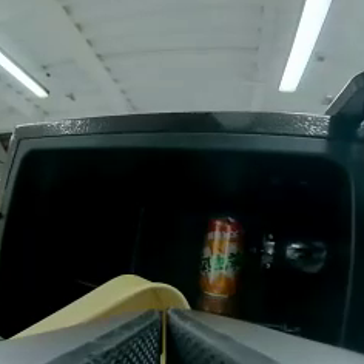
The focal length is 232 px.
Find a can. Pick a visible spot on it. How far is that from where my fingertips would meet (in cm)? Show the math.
Where the fingertips would meet: at (148, 297), depth ≈ 10.7 cm
Can: at (219, 252), depth ≈ 31.4 cm
Forward = object depth - fingertip depth = 31.4 - 10.7 = 20.7 cm
Right of the fingertips ≈ 8.6 cm
Down from the fingertips ≈ 3.7 cm
Straight-line distance = sqrt(forward^2 + right^2 + down^2) = sqrt(20.7^2 + 8.6^2 + 3.7^2) = 22.7 cm
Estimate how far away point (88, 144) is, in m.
0.219
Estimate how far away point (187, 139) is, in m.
0.188
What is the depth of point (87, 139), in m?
0.220
